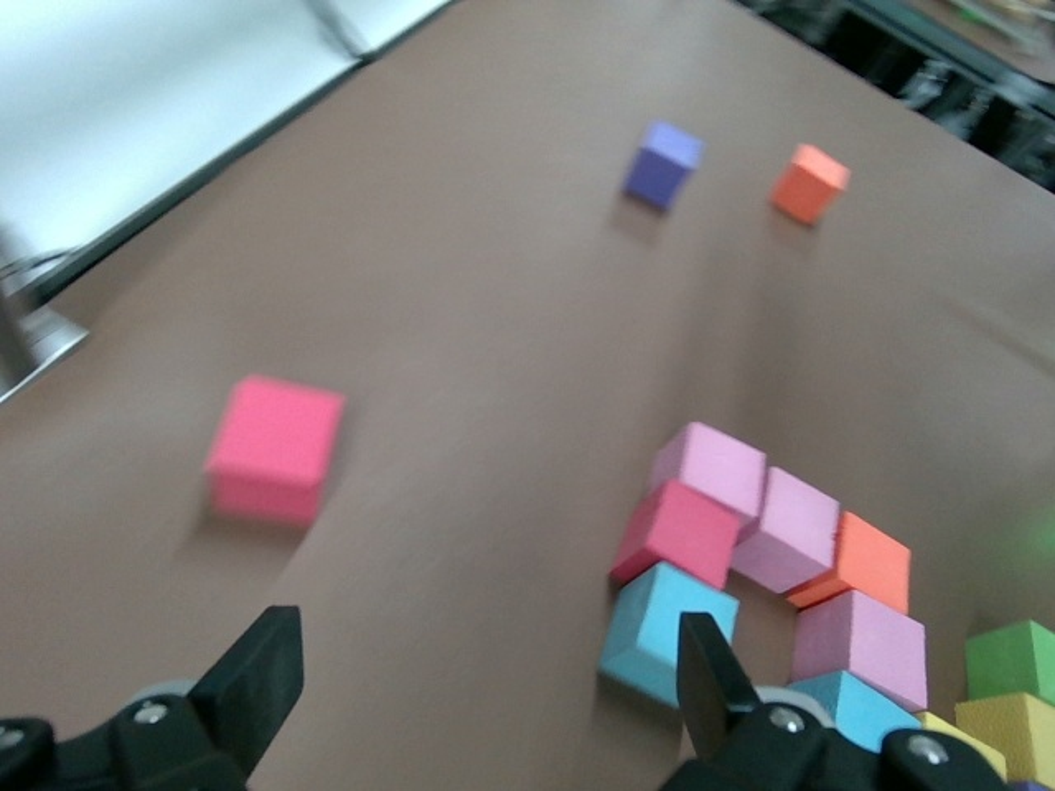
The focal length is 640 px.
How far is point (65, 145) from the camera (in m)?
0.516
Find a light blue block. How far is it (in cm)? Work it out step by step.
Pixel: (638, 658)
Edge pixels: (639, 689), (694, 579)
Size in the image = sqrt((694 - 639)**2 + (689 - 579)**2) = 123 px
Physical size ~ 8.2 cm
Depth = focal length * physical size / size in the image = 640 * 8.2 / 123 = 42.7 cm
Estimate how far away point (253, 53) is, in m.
0.653
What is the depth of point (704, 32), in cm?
104.9
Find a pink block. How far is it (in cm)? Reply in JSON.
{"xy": [272, 445], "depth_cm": 36.7}
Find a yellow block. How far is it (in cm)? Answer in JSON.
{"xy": [1016, 724], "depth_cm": 44.9}
